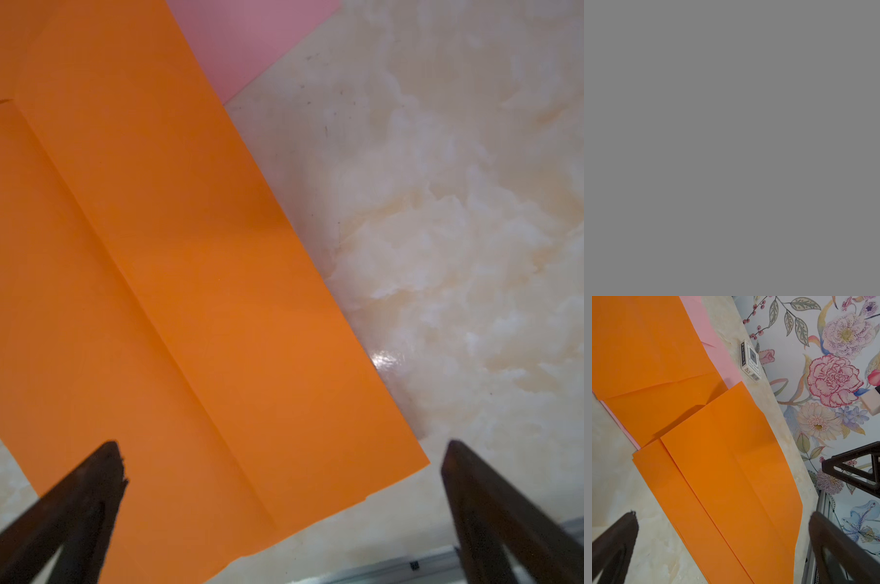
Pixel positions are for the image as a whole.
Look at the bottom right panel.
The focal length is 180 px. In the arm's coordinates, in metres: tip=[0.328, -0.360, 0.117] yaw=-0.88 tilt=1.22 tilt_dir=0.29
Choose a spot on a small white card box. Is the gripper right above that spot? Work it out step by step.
Small white card box: at (750, 360)
Going straight down, the gripper lands at: (637, 531)
Error right in the picture ≈ 0.180 m
Error up in the picture ≈ 0.359 m
Picture right, in the arm's axes = (cos(yaw), sin(yaw)) = (cos(-0.88), sin(-0.88)) = (0.637, -0.771)
Picture up, in the arm's axes = (-sin(yaw), cos(yaw)) = (0.771, 0.637)
Move = error right · picture right + error up · picture up = 0.180 · (0.637, -0.771) + 0.359 · (0.771, 0.637) = (0.391, 0.090) m
Target = tip + move = (0.328, -0.360) + (0.391, 0.090) = (0.719, -0.270) m
Distance to move = √(0.391² + 0.090²) = 0.401 m
Lined up (within 0.02 m)? 0.401 ≥ 0.02, so no
